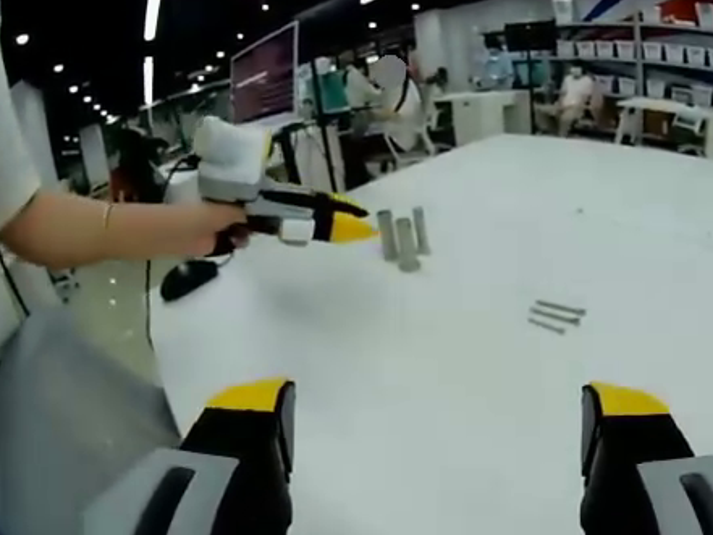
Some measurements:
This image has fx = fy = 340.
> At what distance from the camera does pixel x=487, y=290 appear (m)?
about 0.343 m
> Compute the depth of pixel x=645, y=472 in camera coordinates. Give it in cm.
about 6.3 cm
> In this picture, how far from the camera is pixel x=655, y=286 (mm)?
about 259 mm
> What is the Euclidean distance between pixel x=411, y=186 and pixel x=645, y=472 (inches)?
about 26.9 in
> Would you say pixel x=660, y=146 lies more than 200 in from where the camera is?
no
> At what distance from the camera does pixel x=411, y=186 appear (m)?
about 0.703 m
